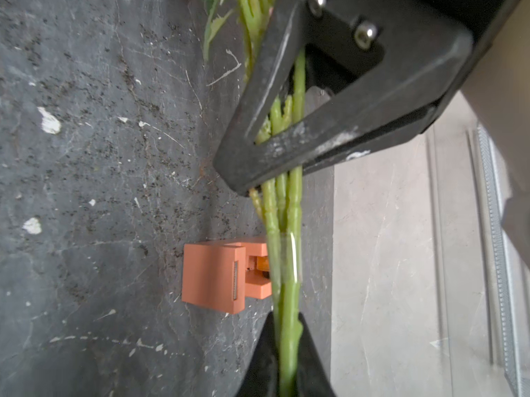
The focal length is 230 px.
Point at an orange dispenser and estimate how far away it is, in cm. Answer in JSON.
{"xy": [223, 265], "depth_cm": 16.9}
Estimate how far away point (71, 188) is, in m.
0.130
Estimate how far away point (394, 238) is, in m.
0.530
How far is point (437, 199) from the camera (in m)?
0.509
